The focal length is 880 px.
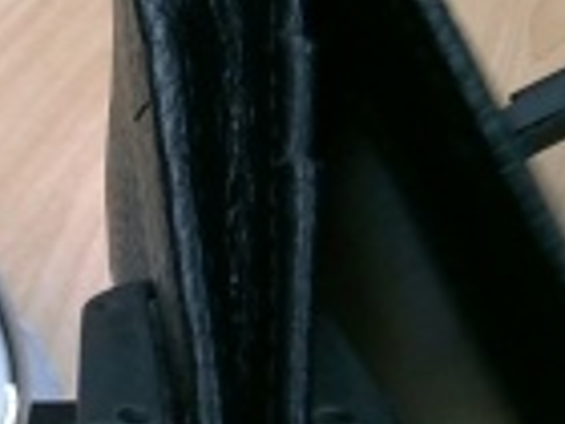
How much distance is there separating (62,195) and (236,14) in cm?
26.7

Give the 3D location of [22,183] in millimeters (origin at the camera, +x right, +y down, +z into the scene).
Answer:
(-105, -12, 345)

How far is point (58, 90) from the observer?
1.222 feet

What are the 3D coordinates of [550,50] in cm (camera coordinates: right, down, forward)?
(11.2, -6.8, 41.8)

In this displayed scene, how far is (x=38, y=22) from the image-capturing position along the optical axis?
39.2 cm

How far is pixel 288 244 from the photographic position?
8.3cm

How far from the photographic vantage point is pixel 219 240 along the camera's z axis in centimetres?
8.5

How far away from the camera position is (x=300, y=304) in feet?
0.269

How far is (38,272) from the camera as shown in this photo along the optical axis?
0.325m

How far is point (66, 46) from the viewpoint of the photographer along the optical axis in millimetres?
387

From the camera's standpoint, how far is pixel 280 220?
8.4 cm

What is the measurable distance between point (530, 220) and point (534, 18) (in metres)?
0.350

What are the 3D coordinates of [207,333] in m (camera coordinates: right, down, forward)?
(-0.007, 0.011, 0.081)

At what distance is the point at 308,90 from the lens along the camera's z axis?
85mm

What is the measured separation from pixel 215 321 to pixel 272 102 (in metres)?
0.022
